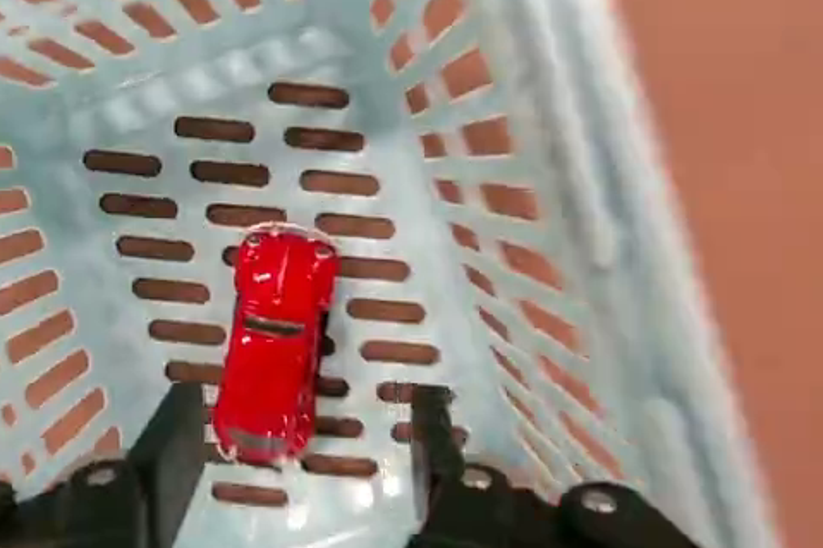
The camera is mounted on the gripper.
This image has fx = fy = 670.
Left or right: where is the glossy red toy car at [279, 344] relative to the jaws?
Left.
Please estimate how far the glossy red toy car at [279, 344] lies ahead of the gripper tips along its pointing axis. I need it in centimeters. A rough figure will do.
12 cm.
